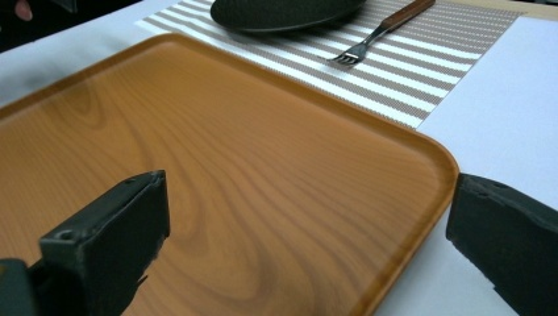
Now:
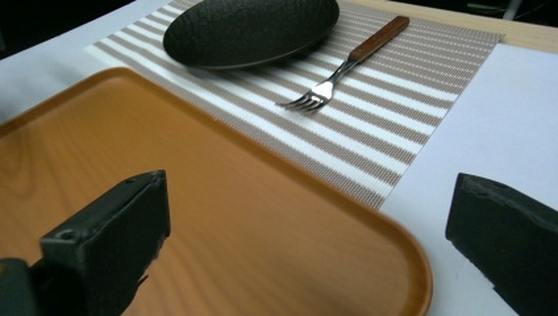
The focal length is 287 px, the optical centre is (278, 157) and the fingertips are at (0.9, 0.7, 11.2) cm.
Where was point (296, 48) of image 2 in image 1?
[333, 15]
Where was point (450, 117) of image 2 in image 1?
[474, 72]
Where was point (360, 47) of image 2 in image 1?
[391, 17]
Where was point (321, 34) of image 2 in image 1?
[355, 6]
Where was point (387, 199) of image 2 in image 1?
[418, 128]
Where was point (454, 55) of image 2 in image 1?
[478, 25]
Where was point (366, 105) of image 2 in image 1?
[397, 63]
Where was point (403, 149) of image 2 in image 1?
[431, 94]
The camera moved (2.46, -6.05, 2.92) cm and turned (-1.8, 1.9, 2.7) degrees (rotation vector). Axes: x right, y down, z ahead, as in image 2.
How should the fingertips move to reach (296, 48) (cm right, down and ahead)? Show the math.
In image 1: (333, 15)
Lens distortion: small
Without the rotation = (333, 15) rotated by (1.8, -1.9, -2.7) degrees = (317, 2)
Parallax in y = 2 − 48 = -46 px
Pixels from centre = 2 − 157 = -155 px
Depth = (focal length × move down − pixels from centre × move ahead) ÷ parallax = (287 × (-6.05) − (-155) × 2.92) ÷ (-46) = (-1736.35 − (-452.6)) ÷ (-46) = -1283.75 ÷ (-46) = 27.9 cm
Right of the camera ≈ 1.8 cm
Down from the camera ≈ -10.8 cm
From the fingertips = (right, down, depth) − fingertips = (1.8, -10.8, 27.9) − (0.9, 0.7, 11.2) = (0.9, -11.5, 16.7) cm
Would the fingertips close on that exact spot? no
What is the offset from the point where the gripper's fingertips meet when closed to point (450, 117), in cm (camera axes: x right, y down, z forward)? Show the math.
In image 1: (474, 72)
Lens distortion: small
Without the rotation = (474, 72) rotated by (1.8, -1.9, -2.7) degrees = (458, 55)
Parallax in y = 55 − 117 = -62 px
Pixels from centre = 55 − 157 = -102 px
Depth = (focal length × move down − pixels from centre × move ahead) ÷ parallax = (287 × (-6.05) − (-102) × 2.92) ÷ (-62) = (-1736.35 − (-297.84)) ÷ (-62) = -1438.51 ÷ (-62) = 23.2 cm
Right of the camera = (x − centre x) × depth ÷ focal length = (450 − 278) × 23.2 ÷ 287 = 13.9 cm
Down from the camera = (y − centre y) × depth ÷ focal length = (117 − 157) × 23.2 ÷ 287 = -3.2 cm
From the fingertips = (right, down, depth) − fingertips = (13.9, -3.2, 23.2) − (0.9, 0.7, 11.2) = (13.0, -3.9, 12.0) cm
Would the fingertips close on that exact spot? no
